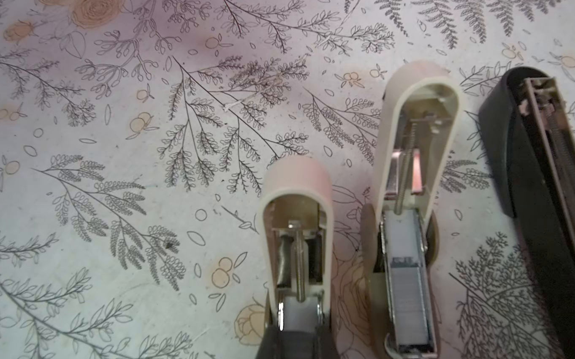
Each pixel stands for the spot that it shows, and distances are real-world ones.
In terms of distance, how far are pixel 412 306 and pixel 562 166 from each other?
3.30 inches

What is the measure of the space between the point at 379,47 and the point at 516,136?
93 mm

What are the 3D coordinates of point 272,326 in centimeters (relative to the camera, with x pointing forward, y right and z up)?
(9.2, -0.5, -4.5)

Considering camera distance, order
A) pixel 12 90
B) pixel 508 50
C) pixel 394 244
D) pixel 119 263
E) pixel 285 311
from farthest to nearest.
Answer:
pixel 12 90
pixel 508 50
pixel 119 263
pixel 394 244
pixel 285 311

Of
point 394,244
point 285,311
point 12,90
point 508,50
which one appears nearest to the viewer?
point 285,311

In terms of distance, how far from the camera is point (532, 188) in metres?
0.119

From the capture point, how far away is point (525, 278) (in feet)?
0.411

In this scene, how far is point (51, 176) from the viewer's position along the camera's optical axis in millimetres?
166

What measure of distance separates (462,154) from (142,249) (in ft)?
0.568

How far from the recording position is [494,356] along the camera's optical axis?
0.380 ft

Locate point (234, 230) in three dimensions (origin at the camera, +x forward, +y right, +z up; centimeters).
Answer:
(14.5, -2.6, -2.5)

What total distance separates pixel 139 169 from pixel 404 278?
146 mm

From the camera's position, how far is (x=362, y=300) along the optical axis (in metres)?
0.129

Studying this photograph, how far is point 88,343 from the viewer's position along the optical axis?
0.436 feet

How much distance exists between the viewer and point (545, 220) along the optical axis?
113mm

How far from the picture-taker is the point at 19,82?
19.4 cm

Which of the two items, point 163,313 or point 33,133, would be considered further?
point 33,133

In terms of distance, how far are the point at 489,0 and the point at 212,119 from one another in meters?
0.197

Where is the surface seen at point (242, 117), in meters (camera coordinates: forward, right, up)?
(0.169, -0.026, 0.034)

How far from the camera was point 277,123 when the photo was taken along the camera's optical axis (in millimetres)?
166

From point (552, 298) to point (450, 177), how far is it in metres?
0.062

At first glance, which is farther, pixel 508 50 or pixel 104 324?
pixel 508 50

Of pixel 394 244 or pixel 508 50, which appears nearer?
pixel 394 244
